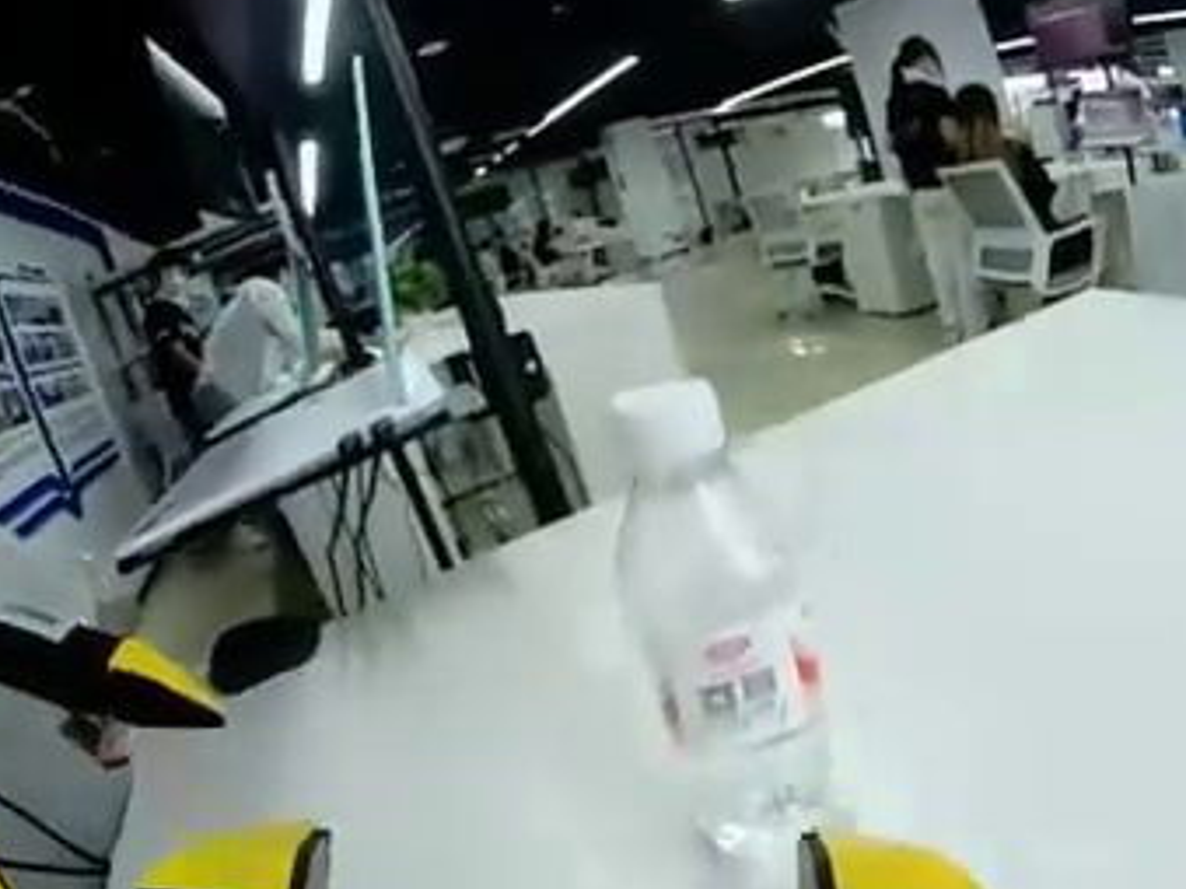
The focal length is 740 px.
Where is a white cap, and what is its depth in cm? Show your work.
Location: (673, 418)
Opposite edges: (627, 438), (717, 410)
Size in pixels = √((717 − 627)² + (438 − 410)²) = 94 px
True size ≈ 2.7 cm
Distance = focal length × true size ÷ size in pixels = 740 × 2.7 ÷ 94 = 21.3 cm
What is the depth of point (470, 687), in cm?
43.1
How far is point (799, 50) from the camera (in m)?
4.511
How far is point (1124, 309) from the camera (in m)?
0.669
